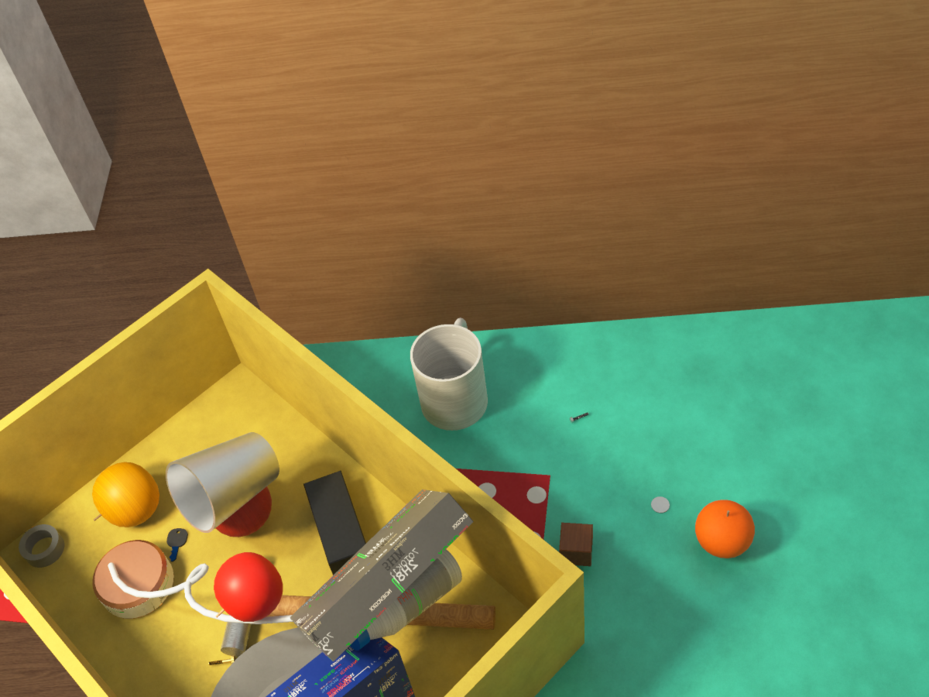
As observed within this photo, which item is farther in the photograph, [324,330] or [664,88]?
[324,330]

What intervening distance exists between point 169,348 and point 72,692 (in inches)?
34.17

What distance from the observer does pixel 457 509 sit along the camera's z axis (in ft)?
3.44

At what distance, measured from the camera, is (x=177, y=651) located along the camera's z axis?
1.21 m

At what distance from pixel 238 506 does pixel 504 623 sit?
0.32 meters

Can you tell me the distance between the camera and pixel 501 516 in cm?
108.4

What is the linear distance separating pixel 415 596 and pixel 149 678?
32.7 centimetres

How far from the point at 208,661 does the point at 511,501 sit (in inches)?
15.12

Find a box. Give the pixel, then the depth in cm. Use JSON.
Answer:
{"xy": [381, 571], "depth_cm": 102.0}

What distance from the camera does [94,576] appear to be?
4.056 feet

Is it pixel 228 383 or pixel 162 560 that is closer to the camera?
pixel 162 560

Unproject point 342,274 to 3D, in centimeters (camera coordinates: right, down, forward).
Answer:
(-20.8, -12.6, 186.0)

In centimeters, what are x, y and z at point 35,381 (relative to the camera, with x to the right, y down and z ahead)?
(-90.8, 7.0, 231.2)

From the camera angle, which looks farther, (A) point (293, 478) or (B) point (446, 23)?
(B) point (446, 23)

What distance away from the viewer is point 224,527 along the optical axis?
124.0 centimetres

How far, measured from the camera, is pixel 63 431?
1.28 meters

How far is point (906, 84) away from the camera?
61.72 inches

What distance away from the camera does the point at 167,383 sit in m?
1.36
